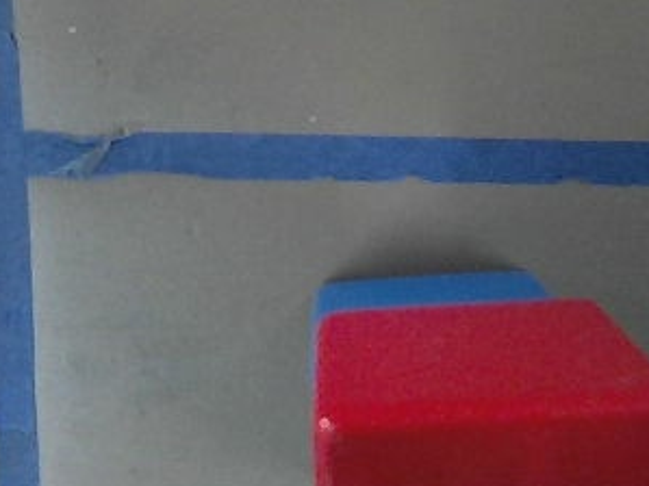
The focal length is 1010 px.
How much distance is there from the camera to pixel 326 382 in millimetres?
147

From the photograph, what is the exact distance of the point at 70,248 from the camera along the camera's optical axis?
0.223 m

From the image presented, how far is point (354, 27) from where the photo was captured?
212mm

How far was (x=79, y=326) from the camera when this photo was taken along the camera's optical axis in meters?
0.226

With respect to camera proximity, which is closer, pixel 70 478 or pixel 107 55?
pixel 107 55

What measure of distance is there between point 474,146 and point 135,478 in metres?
0.107

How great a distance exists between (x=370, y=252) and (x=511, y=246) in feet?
0.103

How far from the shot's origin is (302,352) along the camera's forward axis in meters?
0.227

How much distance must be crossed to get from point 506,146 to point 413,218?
0.026 metres

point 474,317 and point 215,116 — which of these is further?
point 215,116

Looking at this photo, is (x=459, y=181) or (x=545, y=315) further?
(x=459, y=181)

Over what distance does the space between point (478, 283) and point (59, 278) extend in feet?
0.297

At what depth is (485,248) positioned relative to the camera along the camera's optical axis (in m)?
0.221

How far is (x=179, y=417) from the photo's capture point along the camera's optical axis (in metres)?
0.231

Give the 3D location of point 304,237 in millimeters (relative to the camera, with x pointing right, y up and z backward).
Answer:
(-4, 1, -221)

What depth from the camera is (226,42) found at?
21.3 centimetres

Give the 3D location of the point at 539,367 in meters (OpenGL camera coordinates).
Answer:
(0.032, -0.018, -0.147)

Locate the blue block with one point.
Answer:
(428, 296)
